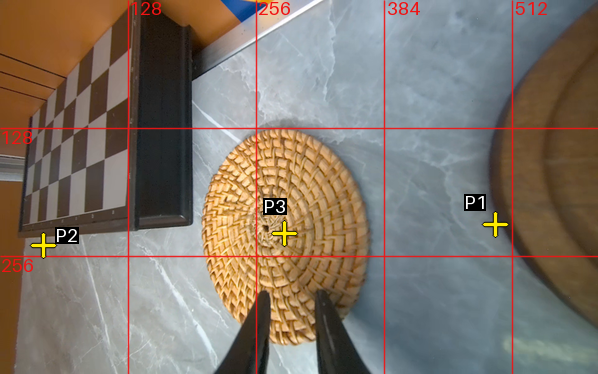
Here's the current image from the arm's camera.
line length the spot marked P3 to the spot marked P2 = 48.0 centimetres
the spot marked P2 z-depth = 34.9 centimetres
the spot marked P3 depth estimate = 11.2 centimetres
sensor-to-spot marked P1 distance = 7.5 centimetres
